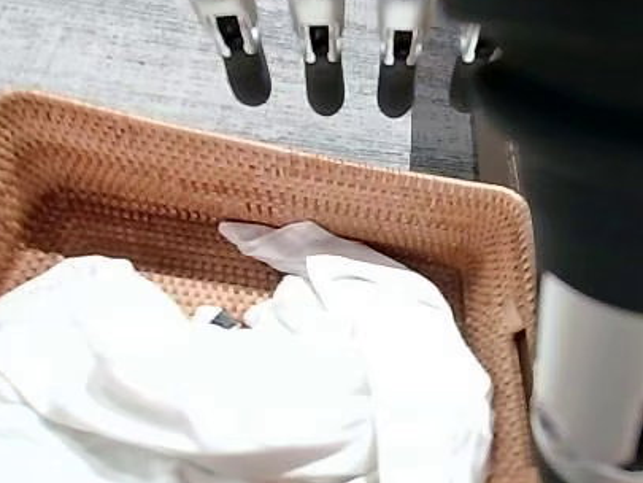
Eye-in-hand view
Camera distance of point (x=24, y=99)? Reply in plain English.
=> That's 14.5in.
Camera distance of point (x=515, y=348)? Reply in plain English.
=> That's 12.7in.
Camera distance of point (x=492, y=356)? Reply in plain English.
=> That's 13.6in.
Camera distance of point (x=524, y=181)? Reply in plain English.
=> That's 2.8in.
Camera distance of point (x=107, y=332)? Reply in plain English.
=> That's 13.3in.
